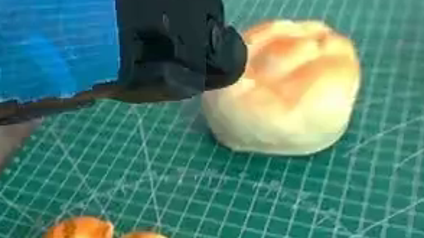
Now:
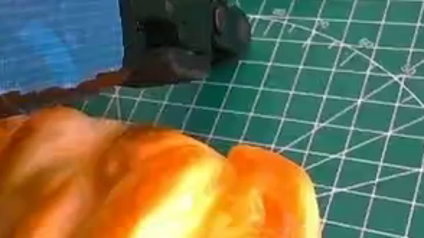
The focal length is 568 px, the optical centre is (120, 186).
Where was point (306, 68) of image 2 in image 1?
[295, 223]
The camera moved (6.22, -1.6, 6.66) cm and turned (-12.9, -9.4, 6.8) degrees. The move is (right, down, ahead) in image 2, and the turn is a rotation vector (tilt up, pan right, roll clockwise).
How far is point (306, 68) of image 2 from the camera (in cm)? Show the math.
Same point in image 1: (295, 223)
Lens distortion: small
With the camera's turn undone = (295, 223) rotated by (12.9, 9.4, -6.8) degrees = (403, 64)
Parallax in x = 403 − 306 = 97 px
Pixels from centre = 403 − 120 = 283 px
Depth = (focal length × move right − pixels from centre × move ahead) ÷ parallax = (568 × 6.22 − 283 × 6.66) ÷ 97 = (3532.96 − 1884.78) ÷ 97 = 1648.18 ÷ 97 = 17.0 cm
